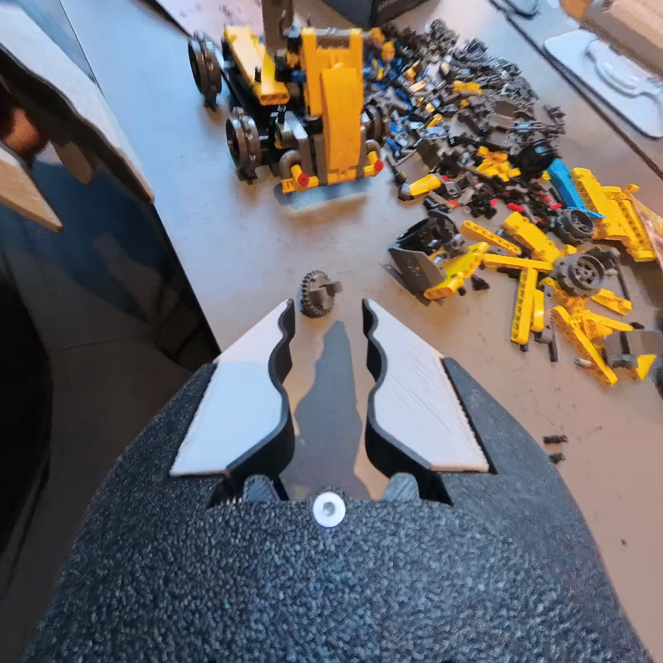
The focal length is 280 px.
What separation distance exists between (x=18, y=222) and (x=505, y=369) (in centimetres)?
43.4

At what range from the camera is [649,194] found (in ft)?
1.133

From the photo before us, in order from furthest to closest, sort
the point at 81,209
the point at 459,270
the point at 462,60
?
the point at 462,60, the point at 81,209, the point at 459,270

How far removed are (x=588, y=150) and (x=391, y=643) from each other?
522 millimetres

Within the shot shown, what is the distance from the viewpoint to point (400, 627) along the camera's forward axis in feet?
0.127

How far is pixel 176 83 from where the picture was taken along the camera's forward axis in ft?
0.768

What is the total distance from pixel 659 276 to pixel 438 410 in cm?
38.4

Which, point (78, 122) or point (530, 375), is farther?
point (530, 375)

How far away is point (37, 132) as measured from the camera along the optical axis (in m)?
0.173

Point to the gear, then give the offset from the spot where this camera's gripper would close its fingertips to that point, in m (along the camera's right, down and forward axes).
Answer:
(317, 292), offset (-0.008, -0.010, 0.016)

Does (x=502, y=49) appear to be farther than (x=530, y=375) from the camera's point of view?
Yes

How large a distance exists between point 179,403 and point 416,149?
0.283m

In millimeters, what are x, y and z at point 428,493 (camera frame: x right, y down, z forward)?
(23, 38, 65)

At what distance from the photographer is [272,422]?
7.3 cm

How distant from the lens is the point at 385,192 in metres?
0.245

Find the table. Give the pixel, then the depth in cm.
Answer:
(233, 233), 19.7 cm

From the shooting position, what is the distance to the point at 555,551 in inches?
1.96

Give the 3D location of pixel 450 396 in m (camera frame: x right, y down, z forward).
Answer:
(0.035, 0.019, 0.081)

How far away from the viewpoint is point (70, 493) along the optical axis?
0.193 metres
